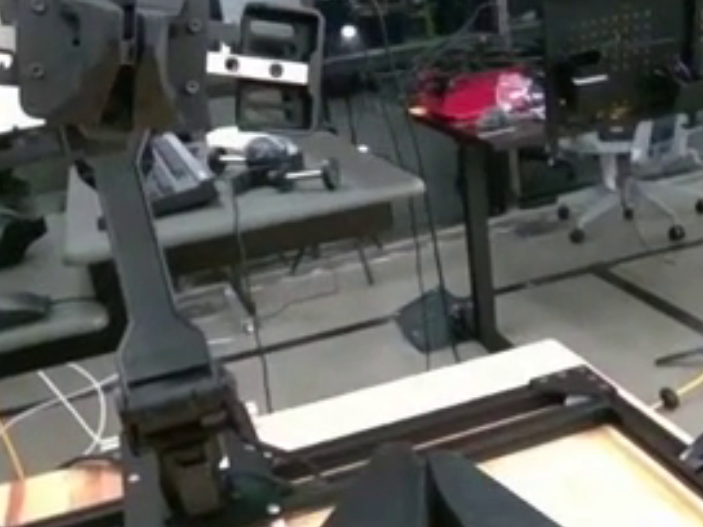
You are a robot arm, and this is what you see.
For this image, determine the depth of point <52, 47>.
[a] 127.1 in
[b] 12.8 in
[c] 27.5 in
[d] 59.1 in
b
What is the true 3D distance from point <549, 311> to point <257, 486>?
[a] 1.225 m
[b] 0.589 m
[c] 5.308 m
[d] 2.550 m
d
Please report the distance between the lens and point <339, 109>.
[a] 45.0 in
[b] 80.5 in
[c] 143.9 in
c
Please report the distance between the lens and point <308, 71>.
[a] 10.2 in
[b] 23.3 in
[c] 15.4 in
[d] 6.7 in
c
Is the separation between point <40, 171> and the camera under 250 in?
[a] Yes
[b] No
a
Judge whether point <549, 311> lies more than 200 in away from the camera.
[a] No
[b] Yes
a
